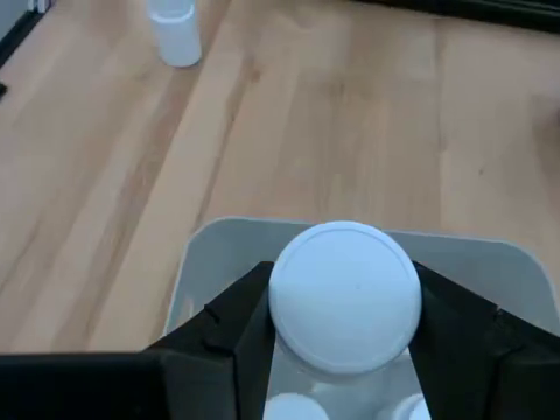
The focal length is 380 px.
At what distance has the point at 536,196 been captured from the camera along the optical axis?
316 millimetres

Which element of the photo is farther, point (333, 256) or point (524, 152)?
point (524, 152)

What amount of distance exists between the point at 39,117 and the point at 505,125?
434mm

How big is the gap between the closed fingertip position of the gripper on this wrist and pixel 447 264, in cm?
15.0

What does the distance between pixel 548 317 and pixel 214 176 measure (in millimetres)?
249

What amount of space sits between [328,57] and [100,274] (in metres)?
0.299

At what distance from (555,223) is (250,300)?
0.327 m

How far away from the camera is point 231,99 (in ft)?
1.189

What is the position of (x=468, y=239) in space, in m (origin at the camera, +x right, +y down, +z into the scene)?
(0.106, 0.017, 0.206)

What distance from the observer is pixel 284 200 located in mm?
308

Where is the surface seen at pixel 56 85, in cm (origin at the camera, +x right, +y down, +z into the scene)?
(-21.0, -11.7, 36.5)

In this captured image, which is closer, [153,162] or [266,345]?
[266,345]

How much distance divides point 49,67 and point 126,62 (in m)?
0.072

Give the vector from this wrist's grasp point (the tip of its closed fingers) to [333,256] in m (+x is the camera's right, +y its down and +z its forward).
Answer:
(-0.003, -0.008, -0.016)

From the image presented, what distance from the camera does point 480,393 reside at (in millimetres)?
63

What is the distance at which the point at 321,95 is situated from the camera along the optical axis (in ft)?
1.209

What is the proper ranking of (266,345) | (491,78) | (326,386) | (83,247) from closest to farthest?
(266,345) → (326,386) → (83,247) → (491,78)

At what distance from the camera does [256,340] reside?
0.075 m

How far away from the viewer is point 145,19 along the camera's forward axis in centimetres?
41.8

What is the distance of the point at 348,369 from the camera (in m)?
0.084

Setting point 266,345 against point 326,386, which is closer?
point 266,345

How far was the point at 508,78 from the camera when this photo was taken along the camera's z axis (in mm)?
390

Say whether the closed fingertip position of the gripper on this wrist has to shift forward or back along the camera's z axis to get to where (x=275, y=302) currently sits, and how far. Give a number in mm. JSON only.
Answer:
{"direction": "back", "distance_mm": 19}

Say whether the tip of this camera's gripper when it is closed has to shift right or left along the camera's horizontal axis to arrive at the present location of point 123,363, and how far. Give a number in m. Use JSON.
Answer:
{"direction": "left", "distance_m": 0.031}

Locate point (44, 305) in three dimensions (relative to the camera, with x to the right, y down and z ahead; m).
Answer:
(-0.159, 0.065, 0.263)

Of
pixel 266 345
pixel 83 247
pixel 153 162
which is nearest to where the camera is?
pixel 266 345

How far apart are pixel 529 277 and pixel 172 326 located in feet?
0.628
